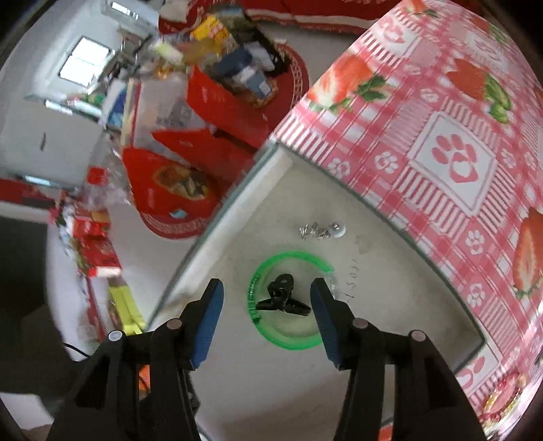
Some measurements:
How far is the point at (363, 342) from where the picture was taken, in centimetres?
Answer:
~6.3 cm
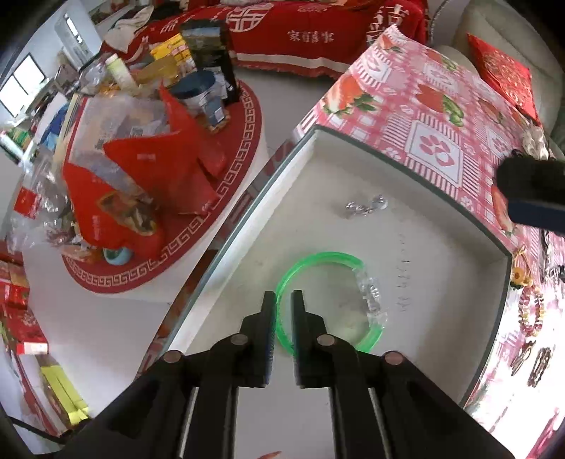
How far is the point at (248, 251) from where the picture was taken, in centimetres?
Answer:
~15.7 cm
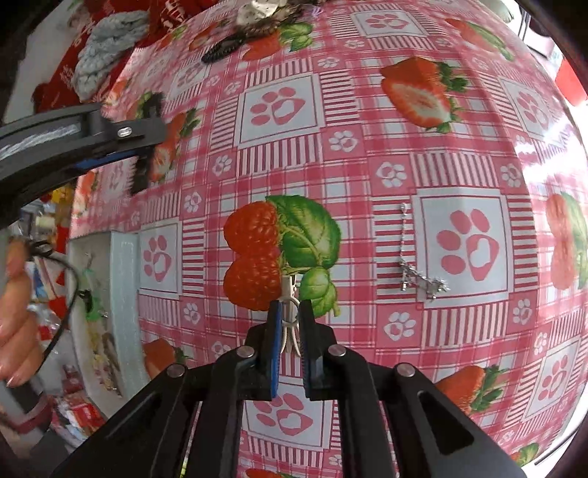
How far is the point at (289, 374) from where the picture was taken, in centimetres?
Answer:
~14.1 cm
